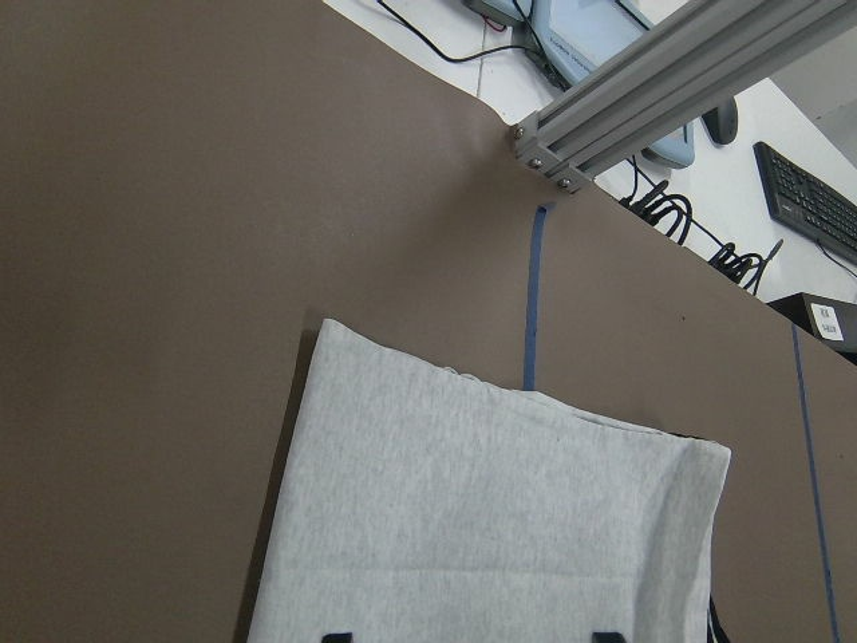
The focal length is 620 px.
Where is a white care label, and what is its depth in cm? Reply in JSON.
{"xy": [825, 315], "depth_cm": 83.4}
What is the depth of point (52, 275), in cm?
26.1
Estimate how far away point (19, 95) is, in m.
0.274
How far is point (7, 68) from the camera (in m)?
0.274
